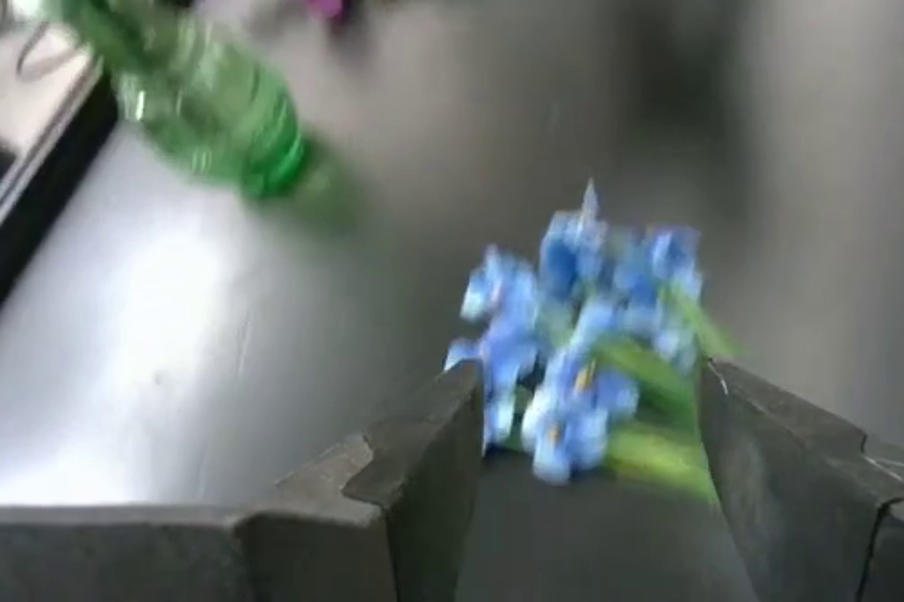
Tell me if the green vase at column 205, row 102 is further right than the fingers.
No
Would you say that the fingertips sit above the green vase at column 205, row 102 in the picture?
No
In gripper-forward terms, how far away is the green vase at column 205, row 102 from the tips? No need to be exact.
20 cm
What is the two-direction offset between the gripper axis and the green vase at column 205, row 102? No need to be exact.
Left 17 cm; up 4 cm
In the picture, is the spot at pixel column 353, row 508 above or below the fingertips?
Below
